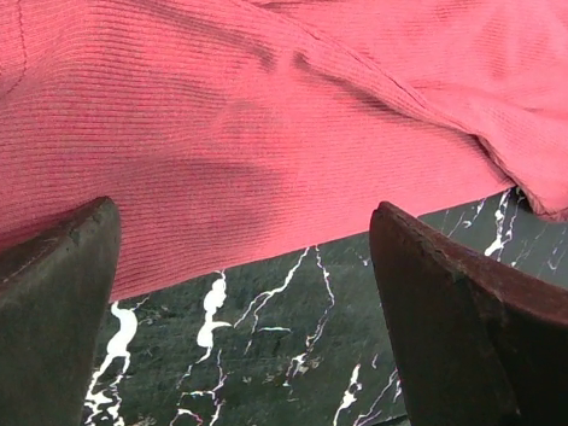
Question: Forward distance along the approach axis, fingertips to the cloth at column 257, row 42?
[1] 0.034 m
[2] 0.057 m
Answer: 1

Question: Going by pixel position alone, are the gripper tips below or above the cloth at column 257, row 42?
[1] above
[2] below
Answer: 2

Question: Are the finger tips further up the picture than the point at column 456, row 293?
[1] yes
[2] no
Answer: 1

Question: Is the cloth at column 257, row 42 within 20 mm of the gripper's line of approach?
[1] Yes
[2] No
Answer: 2

